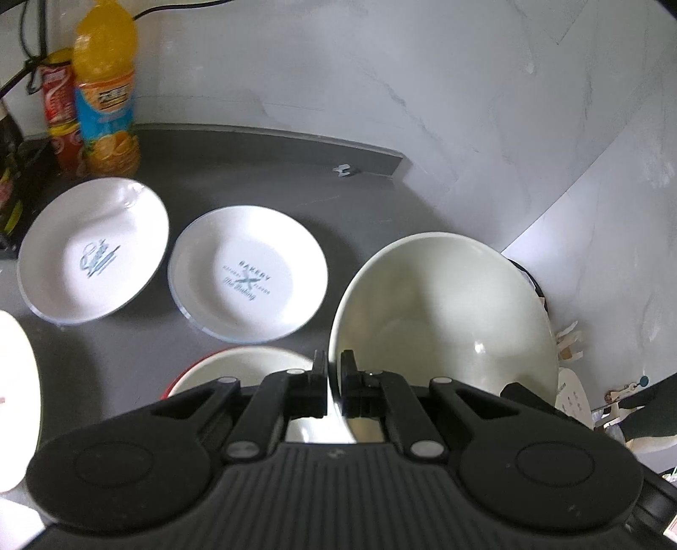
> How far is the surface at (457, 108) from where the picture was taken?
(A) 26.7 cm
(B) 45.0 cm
(B) 45.0 cm
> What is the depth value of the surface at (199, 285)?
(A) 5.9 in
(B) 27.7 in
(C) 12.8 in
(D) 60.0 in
(C) 12.8 in
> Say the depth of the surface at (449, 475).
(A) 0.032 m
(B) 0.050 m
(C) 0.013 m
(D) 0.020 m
(B) 0.050 m
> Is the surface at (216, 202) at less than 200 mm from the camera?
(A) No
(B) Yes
(A) No
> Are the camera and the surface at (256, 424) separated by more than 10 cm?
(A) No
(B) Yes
(A) No
